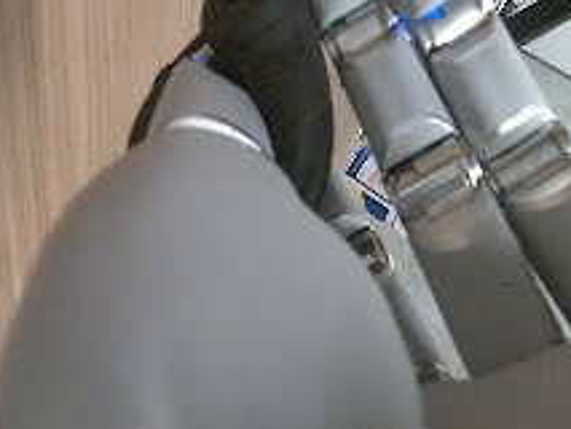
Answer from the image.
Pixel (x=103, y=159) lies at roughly 36.2 cm from the camera.
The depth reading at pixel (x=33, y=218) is 33.7 cm.
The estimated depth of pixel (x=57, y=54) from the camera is 28.9 cm.
